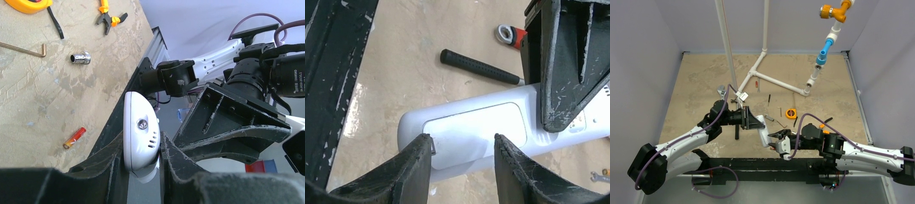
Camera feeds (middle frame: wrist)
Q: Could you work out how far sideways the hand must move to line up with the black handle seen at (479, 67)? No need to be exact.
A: right: 2 cm
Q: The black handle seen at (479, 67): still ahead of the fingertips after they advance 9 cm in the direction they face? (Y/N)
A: Y
